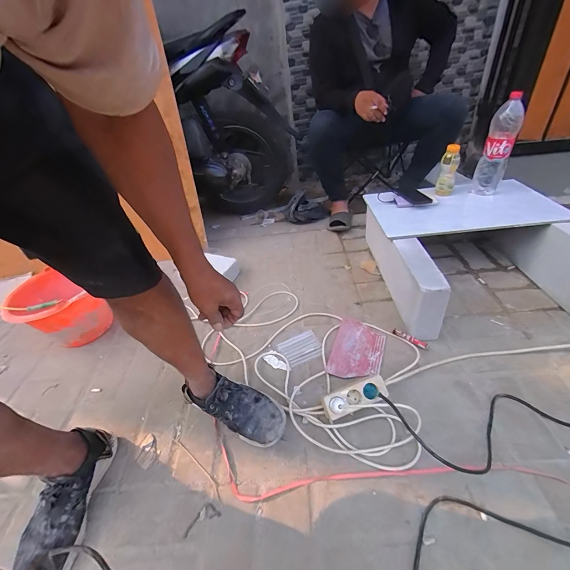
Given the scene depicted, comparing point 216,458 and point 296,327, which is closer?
point 216,458

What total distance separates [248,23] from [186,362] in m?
1.696

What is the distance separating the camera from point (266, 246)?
140.7 centimetres

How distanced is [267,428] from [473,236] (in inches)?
43.20

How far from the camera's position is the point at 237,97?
1333mm

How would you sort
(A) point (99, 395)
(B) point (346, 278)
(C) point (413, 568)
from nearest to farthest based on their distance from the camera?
(C) point (413, 568), (A) point (99, 395), (B) point (346, 278)

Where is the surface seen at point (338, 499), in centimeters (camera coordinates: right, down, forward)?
(10.8, 43.1, 60.7)

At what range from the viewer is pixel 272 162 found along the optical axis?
5.223ft

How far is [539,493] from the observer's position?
577mm

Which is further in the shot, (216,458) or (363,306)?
(363,306)

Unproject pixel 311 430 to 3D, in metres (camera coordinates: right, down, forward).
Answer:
(0.062, 0.345, 0.714)

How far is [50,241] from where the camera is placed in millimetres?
451

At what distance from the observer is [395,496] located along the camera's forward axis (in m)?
0.600

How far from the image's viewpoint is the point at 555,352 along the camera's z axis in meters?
0.802

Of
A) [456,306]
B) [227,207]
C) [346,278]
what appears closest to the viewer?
[456,306]

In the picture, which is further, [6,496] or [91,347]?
[91,347]

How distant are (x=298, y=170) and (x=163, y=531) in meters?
1.787

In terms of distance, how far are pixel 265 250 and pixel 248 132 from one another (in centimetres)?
58.5

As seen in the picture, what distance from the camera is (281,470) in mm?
663

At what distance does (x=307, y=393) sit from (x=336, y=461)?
0.177 meters

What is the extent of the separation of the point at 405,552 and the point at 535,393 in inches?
18.93

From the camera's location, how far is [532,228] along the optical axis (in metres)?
1.004

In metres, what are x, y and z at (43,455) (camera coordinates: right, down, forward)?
(-0.445, 0.315, 0.556)
